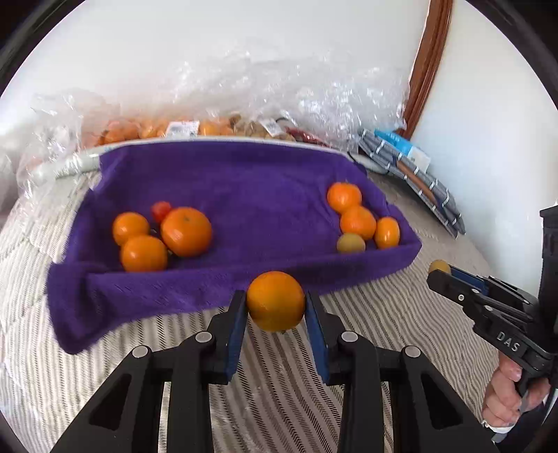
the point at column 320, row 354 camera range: 0.077 m.
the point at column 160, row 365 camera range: 0.062 m.
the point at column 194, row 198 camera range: 0.214 m.
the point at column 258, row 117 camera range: 0.329 m.
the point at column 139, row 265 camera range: 0.128 m.
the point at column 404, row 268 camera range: 0.226 m.
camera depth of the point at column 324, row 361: 0.070 m.
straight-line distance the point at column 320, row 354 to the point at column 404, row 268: 0.205 m.
